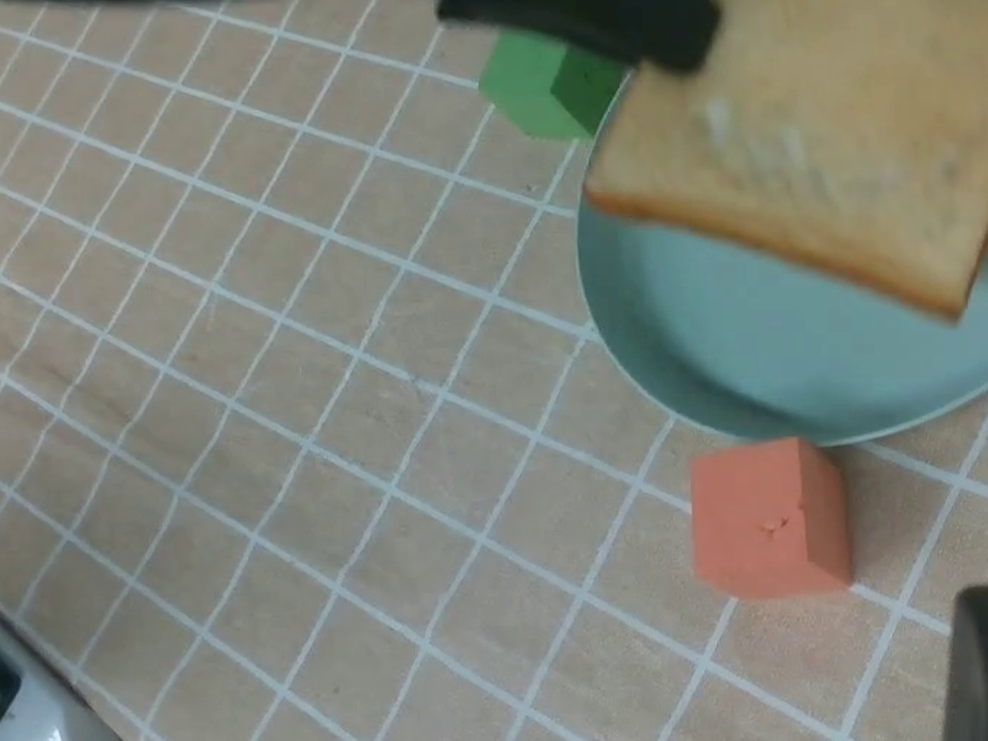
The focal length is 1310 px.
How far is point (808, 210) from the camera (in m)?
0.368
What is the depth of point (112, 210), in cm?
62.4
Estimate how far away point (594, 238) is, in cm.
45.5
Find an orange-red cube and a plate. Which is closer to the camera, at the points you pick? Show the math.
Orange-red cube: at (766, 486), depth ≈ 36.6 cm
Plate: at (760, 345), depth ≈ 42.1 cm
Comparison: 36.6 < 42.1
Answer: orange-red cube
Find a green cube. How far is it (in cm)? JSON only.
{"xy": [547, 80], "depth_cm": 46.8}
